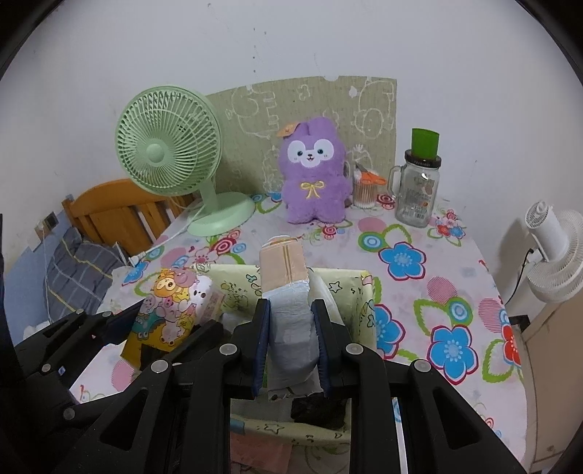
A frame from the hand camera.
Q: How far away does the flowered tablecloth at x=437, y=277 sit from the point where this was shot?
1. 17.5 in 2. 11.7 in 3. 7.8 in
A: 2
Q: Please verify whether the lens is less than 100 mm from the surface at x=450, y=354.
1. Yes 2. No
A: 2
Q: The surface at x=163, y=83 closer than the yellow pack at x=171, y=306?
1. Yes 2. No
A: 2
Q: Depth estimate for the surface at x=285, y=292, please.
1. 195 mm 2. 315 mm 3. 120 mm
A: 3
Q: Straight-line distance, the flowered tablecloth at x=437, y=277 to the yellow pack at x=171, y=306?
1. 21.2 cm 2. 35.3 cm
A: 2
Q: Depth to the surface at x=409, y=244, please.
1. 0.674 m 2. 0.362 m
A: 2
